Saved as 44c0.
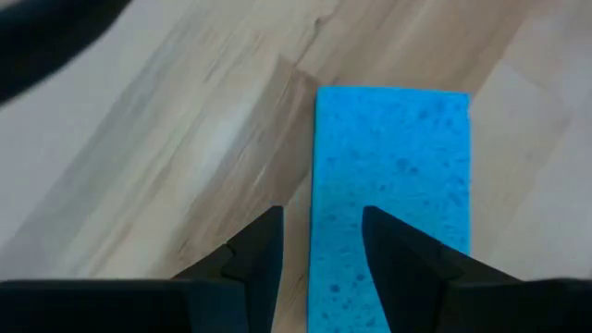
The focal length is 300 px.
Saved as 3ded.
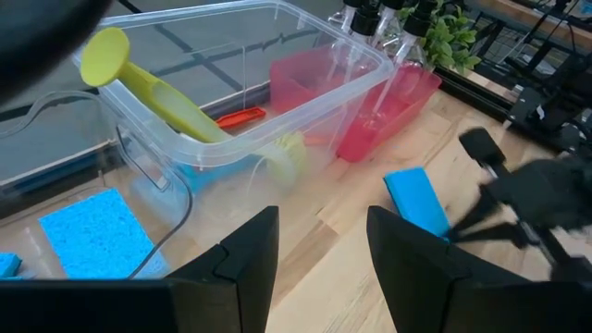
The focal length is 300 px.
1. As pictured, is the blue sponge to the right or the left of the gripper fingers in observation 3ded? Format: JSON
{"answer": "left"}
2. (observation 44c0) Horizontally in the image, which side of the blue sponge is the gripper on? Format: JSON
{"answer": "left"}
